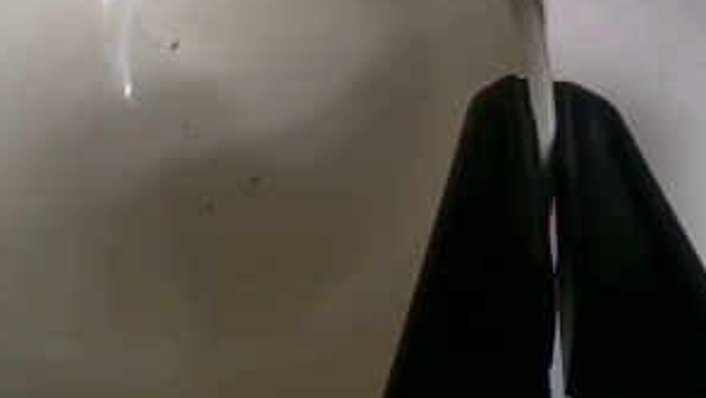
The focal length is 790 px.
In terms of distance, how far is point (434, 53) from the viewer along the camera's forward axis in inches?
6.46

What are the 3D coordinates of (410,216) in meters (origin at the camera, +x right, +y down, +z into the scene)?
(0.013, 0.004, 0.171)

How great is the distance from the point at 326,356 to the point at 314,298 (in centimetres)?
1.4

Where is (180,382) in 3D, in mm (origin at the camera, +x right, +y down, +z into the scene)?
(-36, 39, 185)

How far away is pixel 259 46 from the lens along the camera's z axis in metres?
0.187

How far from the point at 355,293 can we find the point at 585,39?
0.294 ft

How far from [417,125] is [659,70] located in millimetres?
69

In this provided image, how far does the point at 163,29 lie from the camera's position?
19.3cm

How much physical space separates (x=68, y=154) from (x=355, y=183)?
68mm

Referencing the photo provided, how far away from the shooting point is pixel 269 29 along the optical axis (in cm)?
18.5

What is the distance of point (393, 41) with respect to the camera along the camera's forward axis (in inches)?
6.76

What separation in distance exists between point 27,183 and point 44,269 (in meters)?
0.020

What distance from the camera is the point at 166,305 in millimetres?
192

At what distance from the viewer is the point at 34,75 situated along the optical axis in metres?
0.192

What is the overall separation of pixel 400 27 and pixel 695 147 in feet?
0.260

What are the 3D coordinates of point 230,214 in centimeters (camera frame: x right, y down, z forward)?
(-2.8, 0.3, 19.5)

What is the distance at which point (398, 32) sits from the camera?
17.0cm

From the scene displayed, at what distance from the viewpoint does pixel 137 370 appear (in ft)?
0.612
